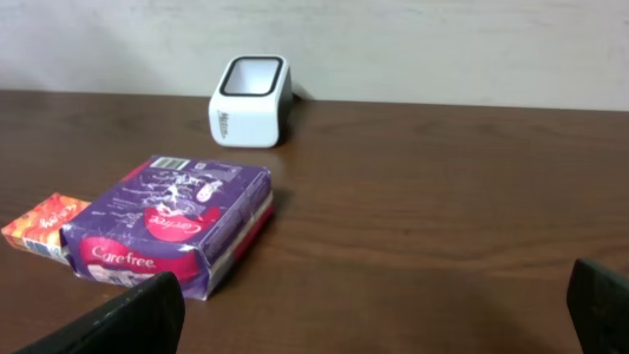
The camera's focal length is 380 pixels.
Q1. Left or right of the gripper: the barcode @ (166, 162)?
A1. With respect to the fingers, the barcode @ (166, 162) is located on the left.

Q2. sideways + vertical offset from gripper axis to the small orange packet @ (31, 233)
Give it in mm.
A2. To line the gripper up with the small orange packet @ (31, 233) in its own frame, it should move 277 mm to the left and 112 mm down.

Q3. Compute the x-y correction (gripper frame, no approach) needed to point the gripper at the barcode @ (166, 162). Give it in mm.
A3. The sideways and vertical offset from the gripper's axis to the barcode @ (166, 162) is 187 mm to the left and 76 mm down.

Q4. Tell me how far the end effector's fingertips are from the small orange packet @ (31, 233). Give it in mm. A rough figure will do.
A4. Right now, the small orange packet @ (31, 233) is 351 mm from the gripper tips.

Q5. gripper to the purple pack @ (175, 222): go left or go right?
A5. Relative to the gripper, the purple pack @ (175, 222) is on the left.

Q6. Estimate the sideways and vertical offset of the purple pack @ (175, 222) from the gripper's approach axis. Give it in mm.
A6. Aligning the claw with the purple pack @ (175, 222) in the gripper's frame takes 142 mm to the left and 86 mm down.

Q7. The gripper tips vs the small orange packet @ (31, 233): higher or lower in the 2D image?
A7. The gripper tips are lower in the 2D image.

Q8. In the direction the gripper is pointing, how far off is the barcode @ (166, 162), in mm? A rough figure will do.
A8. The barcode @ (166, 162) lies ahead of the gripper tips, along the gripper axis, by 247 mm.

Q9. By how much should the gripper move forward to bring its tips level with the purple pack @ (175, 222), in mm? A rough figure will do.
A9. Only counting the approach direction, the purple pack @ (175, 222) is forward of the fingertip plane by 164 mm.

